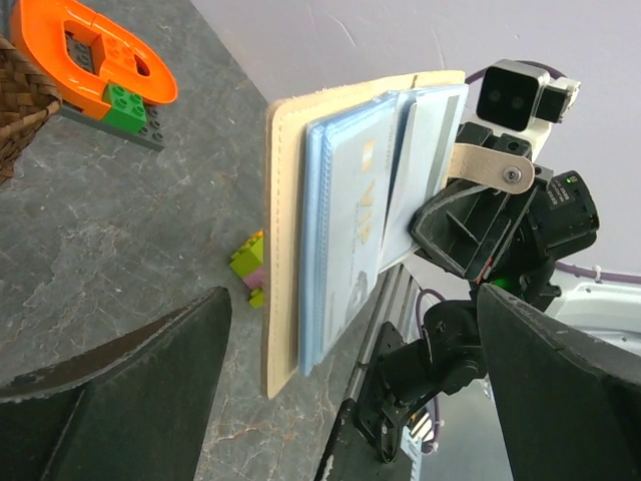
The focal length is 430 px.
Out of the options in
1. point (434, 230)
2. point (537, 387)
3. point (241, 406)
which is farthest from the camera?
point (241, 406)

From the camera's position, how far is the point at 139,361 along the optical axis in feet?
0.302

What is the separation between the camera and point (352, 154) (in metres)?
0.139

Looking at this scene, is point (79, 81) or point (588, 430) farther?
point (79, 81)

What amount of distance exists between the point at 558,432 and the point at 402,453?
44.8 centimetres

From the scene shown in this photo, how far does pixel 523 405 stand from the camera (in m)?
0.101

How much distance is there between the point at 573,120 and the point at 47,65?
658 mm

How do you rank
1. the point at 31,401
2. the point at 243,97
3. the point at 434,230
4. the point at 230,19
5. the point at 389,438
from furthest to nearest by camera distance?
1. the point at 230,19
2. the point at 243,97
3. the point at 389,438
4. the point at 434,230
5. the point at 31,401

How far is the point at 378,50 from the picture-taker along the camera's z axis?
2.209 ft

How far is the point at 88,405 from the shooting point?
0.076 meters

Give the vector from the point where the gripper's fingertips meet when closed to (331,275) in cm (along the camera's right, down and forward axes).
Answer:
(-0.7, -0.7, 0.6)

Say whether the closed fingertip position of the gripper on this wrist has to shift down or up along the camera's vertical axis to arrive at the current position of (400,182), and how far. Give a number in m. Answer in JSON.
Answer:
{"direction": "up", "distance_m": 0.045}

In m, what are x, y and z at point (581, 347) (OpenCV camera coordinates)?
(0.053, 0.022, 0.084)

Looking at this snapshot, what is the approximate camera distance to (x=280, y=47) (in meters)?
0.712

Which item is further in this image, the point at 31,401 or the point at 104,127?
the point at 104,127

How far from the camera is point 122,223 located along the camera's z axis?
1.189 ft

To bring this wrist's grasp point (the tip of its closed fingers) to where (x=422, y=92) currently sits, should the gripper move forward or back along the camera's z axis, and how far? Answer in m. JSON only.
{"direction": "forward", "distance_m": 0.033}

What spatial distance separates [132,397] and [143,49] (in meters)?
0.463

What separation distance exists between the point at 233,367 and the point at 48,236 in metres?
0.167

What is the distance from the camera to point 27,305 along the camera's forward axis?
27.5cm

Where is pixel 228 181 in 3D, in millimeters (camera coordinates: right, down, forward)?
(-104, -67, 510)

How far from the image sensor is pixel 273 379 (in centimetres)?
15.7

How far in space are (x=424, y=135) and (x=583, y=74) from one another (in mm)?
564

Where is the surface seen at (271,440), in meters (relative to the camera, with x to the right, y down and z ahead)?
(-0.039, 0.164, 0.357)

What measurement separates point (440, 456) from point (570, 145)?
0.496 meters

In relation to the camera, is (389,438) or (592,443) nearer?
(592,443)

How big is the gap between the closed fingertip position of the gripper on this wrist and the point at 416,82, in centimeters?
9.7
